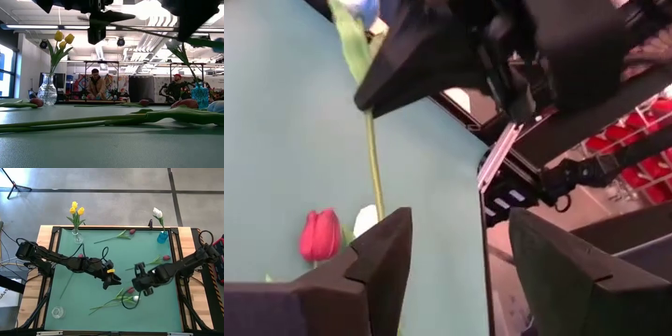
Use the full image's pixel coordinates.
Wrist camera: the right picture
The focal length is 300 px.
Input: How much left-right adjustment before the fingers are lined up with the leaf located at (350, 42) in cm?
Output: The lateral offset of the leaf located at (350, 42) from the gripper fingertips is 6.2 centimetres to the left.
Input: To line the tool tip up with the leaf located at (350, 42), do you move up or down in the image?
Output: To be aimed dead at the leaf located at (350, 42), I should move in my camera view up.
